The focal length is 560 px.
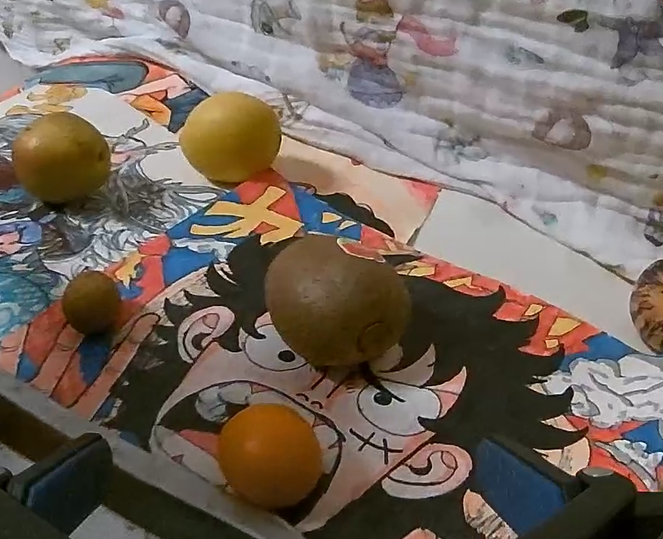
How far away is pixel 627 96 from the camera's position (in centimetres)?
28.4

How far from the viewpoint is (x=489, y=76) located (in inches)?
12.79

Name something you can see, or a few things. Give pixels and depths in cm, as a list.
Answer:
- brown kiwi [337,302]: 21.4 cm
- yellow lemon [229,135]: 32.2 cm
- small brown fruit [90,302]: 22.3 cm
- yellow-brown pear [60,156]: 28.3 cm

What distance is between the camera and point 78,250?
279 mm

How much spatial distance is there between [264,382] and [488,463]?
128 millimetres

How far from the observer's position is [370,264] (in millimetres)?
223

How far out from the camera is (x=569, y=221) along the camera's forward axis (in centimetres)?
33.9

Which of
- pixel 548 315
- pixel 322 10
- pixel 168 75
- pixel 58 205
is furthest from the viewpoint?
pixel 168 75

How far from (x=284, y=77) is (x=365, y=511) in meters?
0.312

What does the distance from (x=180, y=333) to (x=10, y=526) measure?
0.180 meters

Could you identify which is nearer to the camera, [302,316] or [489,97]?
[302,316]

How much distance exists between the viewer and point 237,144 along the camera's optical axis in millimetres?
324

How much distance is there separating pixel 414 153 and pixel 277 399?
21.7cm

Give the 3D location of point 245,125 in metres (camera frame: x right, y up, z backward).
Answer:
(-0.050, 0.085, -0.323)

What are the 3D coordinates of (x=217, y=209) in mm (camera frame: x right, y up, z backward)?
(-64, 34, -312)

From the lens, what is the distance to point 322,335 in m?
0.216

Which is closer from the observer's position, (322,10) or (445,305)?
(445,305)

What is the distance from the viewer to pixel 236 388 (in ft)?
0.727
